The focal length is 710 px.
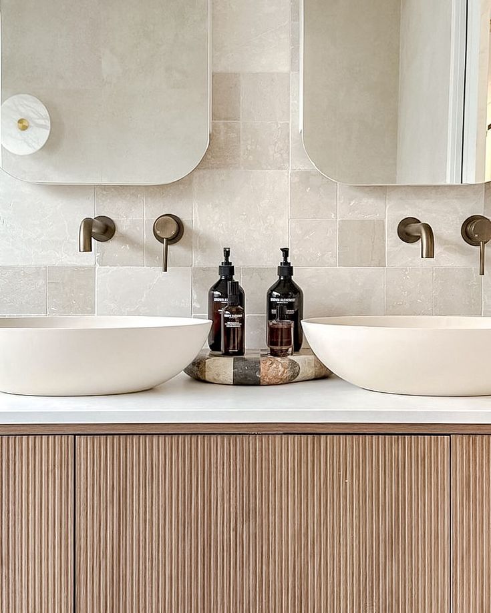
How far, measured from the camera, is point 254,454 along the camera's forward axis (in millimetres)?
1207

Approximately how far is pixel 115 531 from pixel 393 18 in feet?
4.40

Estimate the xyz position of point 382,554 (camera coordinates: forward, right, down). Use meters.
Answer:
(1.21, 0.23, 0.42)

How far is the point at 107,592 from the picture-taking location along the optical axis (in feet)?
3.96

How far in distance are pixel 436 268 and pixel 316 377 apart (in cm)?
48

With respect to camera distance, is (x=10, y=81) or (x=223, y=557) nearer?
(x=223, y=557)

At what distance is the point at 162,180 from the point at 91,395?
0.64m

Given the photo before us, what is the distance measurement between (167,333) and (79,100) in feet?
2.48

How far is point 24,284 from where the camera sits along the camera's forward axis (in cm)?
177

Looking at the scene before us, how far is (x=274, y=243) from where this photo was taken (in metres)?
1.78

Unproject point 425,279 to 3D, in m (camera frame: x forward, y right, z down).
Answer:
(1.78, 0.45, -0.07)

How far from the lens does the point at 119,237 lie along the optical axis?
5.83 feet

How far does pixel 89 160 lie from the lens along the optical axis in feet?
5.67

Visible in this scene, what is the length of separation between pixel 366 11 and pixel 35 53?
0.81 m

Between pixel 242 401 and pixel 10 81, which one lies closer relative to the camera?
pixel 242 401

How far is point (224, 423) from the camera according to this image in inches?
47.4

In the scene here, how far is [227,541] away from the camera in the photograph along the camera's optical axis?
1209mm

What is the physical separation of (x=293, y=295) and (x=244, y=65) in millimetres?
595

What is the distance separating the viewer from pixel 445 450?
1202mm

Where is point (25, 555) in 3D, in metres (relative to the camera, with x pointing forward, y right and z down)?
(1.20, -0.37, 0.42)

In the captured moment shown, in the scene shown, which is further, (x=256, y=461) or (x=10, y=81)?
(x=10, y=81)
